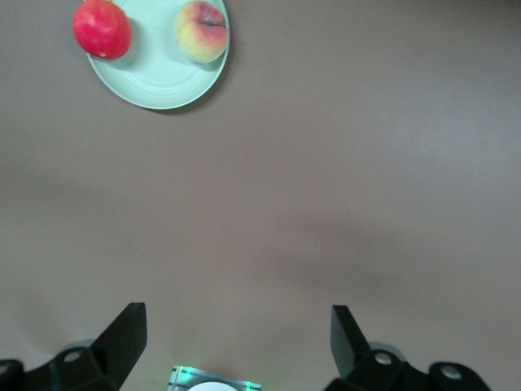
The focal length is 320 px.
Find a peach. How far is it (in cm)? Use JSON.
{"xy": [202, 32], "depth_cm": 45.9}
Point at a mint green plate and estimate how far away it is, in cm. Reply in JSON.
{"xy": [162, 81], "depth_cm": 51.9}
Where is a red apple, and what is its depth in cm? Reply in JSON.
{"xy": [100, 28], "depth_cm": 43.3}
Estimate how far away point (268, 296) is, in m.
0.629
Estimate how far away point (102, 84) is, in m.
0.527
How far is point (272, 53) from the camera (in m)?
0.518
